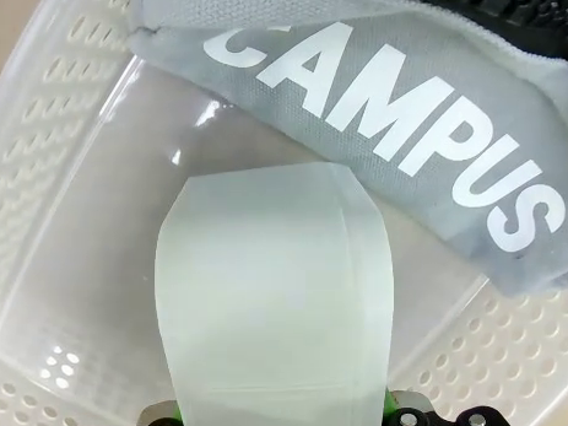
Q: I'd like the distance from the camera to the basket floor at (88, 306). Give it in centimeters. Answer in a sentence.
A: From where the picture was taken, the basket floor at (88, 306) is about 18 cm away.
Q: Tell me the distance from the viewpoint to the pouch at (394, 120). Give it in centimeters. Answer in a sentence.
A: The range from the camera to the pouch at (394, 120) is 15 cm.
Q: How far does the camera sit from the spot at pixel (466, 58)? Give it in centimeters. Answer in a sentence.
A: Measured from the camera, the spot at pixel (466, 58) is 12 cm away.
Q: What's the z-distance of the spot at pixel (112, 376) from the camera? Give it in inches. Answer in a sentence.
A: Along the camera's viewing axis, the spot at pixel (112, 376) is 8 in out.
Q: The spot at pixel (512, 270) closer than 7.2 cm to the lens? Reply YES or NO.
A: NO
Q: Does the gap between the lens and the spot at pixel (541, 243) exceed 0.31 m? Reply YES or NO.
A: NO
